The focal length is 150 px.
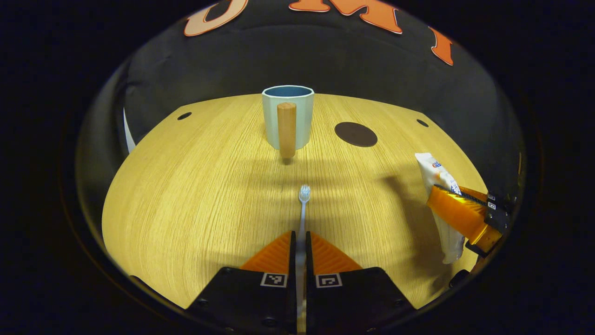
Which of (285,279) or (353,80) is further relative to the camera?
(353,80)

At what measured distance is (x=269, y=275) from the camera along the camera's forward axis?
6.3 cm

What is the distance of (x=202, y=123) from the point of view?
293mm

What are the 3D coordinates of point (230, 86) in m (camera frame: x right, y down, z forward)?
(-0.225, -0.321, 0.395)

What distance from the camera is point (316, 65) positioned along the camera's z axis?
1.113 ft

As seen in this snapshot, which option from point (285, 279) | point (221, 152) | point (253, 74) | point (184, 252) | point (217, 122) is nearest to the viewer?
point (285, 279)

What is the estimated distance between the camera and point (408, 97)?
0.38 m

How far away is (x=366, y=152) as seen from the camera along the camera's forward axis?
0.740 feet

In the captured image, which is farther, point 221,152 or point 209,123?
point 209,123

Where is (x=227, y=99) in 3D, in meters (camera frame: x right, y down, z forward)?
(-0.232, -0.268, 0.406)

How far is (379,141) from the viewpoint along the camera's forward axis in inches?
9.81

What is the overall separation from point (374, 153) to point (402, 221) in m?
0.13

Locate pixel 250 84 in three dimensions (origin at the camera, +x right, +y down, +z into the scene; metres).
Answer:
(-0.153, -0.319, 0.399)

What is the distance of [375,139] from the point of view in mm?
253

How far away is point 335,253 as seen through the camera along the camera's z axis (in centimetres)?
9.0

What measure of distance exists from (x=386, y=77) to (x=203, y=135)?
1.896ft

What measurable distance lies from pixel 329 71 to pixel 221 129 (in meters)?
0.37

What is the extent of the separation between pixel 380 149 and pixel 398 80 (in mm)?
382

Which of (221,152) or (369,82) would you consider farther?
(369,82)

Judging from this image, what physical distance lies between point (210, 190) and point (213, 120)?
0.755ft

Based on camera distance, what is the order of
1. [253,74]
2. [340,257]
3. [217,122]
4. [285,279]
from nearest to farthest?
[285,279] < [340,257] < [217,122] < [253,74]

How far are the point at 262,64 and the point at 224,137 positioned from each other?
0.31 metres

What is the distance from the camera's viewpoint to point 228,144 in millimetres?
234
